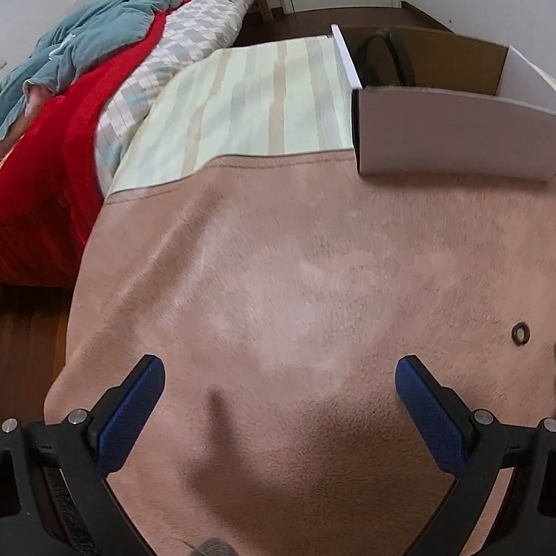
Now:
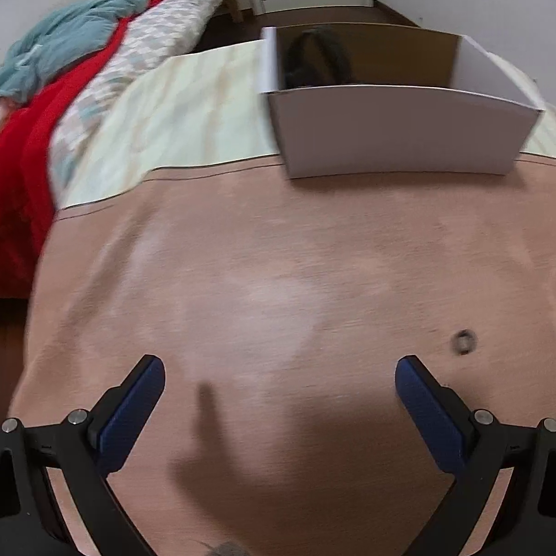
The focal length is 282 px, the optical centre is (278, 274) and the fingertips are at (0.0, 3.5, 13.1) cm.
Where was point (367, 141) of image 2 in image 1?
[437, 143]
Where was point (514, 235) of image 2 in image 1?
out of view
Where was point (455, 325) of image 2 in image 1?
[513, 318]
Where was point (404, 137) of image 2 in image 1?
[469, 142]
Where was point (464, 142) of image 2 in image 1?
[519, 150]
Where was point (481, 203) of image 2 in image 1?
[530, 207]
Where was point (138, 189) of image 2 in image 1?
[202, 174]
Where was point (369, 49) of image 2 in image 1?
[427, 54]
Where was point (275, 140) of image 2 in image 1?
[351, 135]
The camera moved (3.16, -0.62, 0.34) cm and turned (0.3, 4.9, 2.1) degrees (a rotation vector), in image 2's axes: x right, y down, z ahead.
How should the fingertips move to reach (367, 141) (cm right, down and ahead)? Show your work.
In image 1: (437, 143)
Lens distortion: too large to triangulate
Estimated depth: about 14.7 cm
Right of the camera: about 5.3 cm
Down from the camera: about -7.8 cm
From the fingertips = (right, down, depth) - fingertips = (5.3, -7.8, 14.7) - (0.0, 3.5, 13.1) = (5.3, -11.3, 1.6) cm
If I closed now, would that point be between the fingertips? no
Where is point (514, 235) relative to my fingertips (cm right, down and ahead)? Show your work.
In image 1: out of view, so can't triangulate
Estimated depth: about 14.2 cm
Right of the camera: about 16.2 cm
Down from the camera: about -2.7 cm
From the fingertips = (right, down, depth) - fingertips = (16.2, -2.7, 14.2) - (0.0, 3.5, 13.1) = (16.2, -6.2, 1.1) cm
If I closed now, would that point be between the fingertips? no
